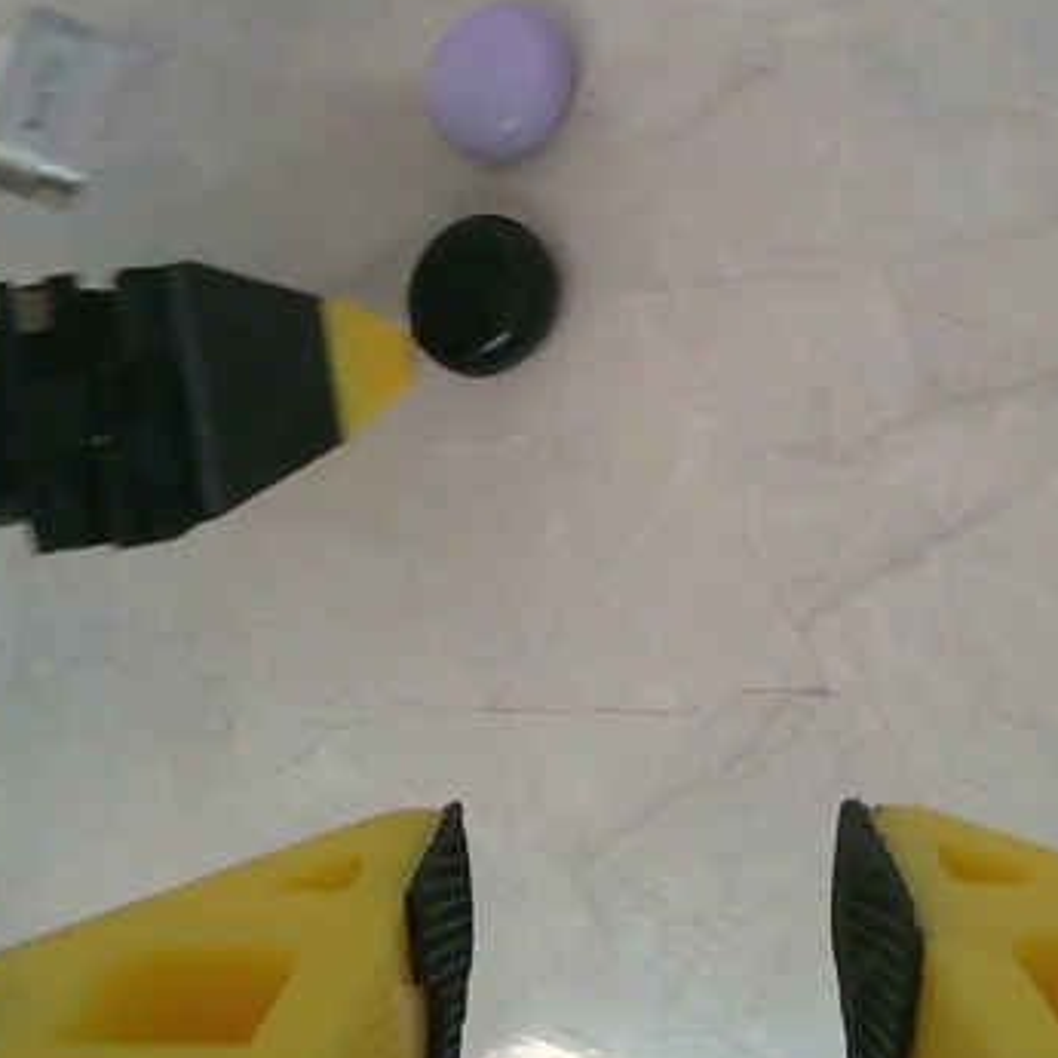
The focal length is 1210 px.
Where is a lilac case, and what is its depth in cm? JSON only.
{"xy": [498, 78], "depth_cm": 36.6}
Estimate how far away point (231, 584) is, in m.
0.408
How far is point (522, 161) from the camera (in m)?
0.380
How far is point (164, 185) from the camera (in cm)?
45.8
